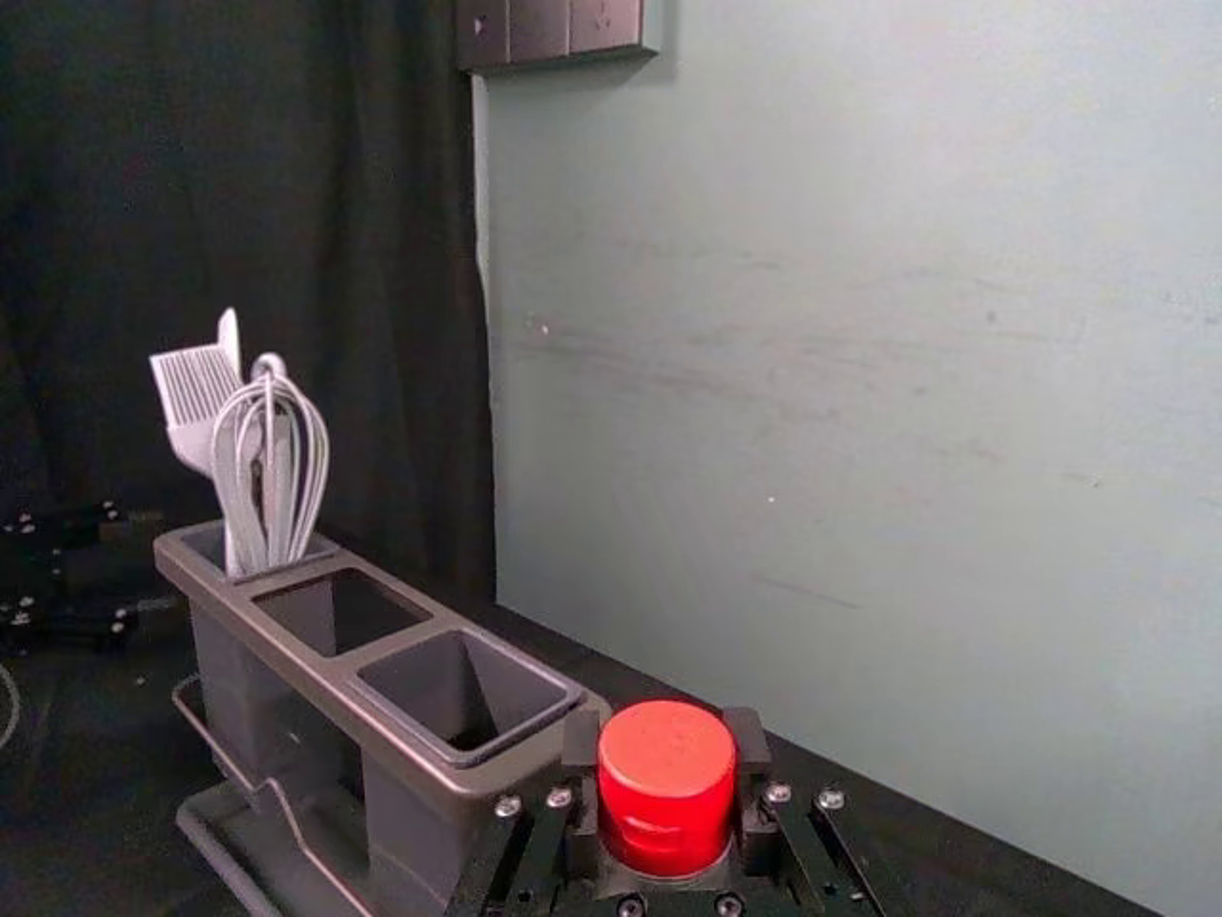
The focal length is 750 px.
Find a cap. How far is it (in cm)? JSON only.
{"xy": [665, 784], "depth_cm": 12.6}
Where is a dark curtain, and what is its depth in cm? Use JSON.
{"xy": [231, 174], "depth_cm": 79.3}
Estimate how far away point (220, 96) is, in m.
0.77
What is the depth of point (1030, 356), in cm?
61.5
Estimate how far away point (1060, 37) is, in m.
0.56
